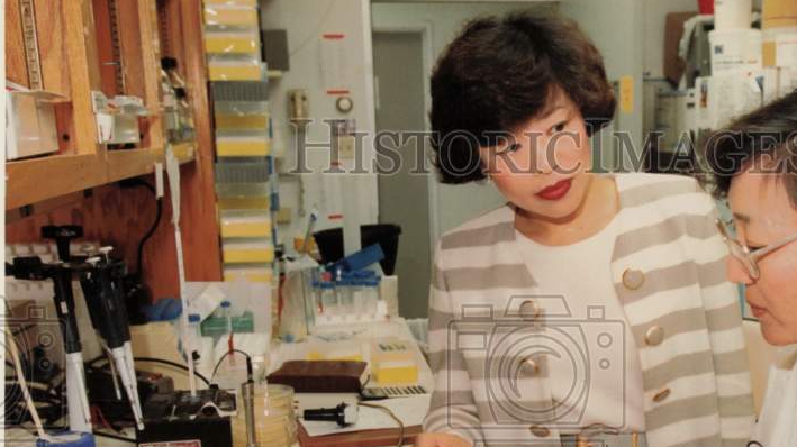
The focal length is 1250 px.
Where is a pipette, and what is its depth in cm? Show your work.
Location: (112, 322)
Edges: (94, 257), (139, 426)
Span in pixels = √((139 − 94)² + (426 − 257)²) = 175 px
Actual span ≈ 21.5 cm
Distance from the camera = focal length × actual span ÷ span in pixels = 1250 × 21.5 ÷ 175 = 153.6 cm
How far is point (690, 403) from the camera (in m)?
1.567
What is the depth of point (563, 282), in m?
1.520
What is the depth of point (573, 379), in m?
1.539
